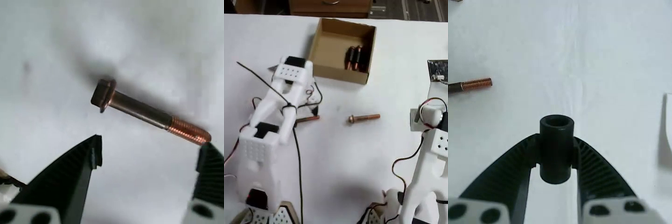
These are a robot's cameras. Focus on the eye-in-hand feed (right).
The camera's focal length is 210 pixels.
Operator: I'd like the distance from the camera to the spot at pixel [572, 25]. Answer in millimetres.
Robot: about 234 millimetres
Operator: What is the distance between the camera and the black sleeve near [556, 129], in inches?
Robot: about 4.5 inches
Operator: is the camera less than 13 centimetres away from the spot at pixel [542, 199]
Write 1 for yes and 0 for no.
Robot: 0
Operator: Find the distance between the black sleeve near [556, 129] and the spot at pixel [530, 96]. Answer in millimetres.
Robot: about 122 millimetres
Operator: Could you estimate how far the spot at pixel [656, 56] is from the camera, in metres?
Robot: about 0.243 metres
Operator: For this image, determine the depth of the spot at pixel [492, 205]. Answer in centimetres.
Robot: about 7.5 centimetres
